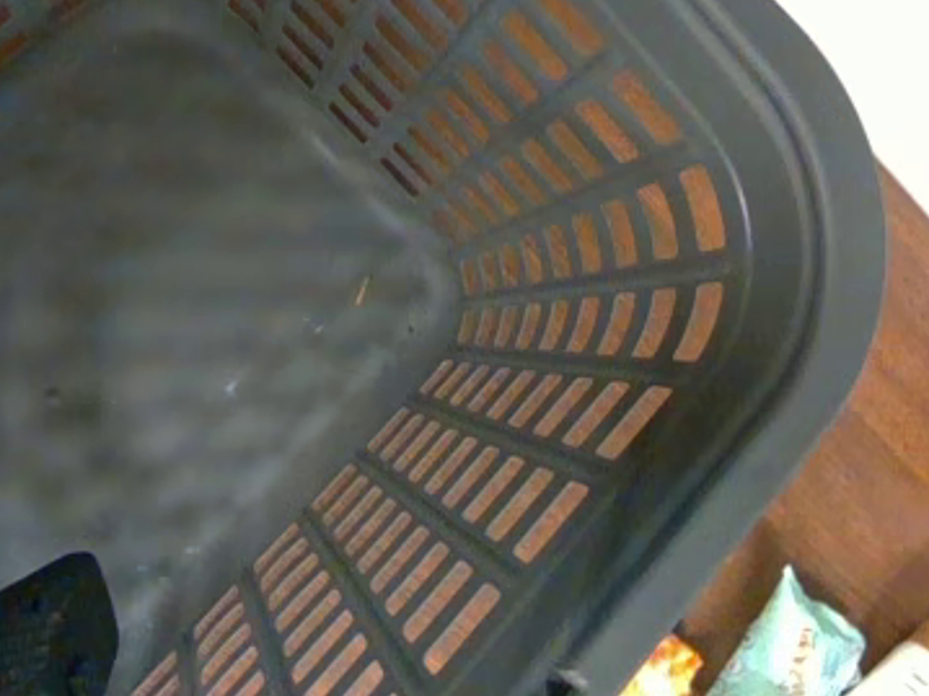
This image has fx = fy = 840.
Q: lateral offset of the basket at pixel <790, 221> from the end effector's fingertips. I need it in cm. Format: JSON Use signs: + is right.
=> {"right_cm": 7}
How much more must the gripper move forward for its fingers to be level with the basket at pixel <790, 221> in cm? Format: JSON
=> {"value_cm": 13}
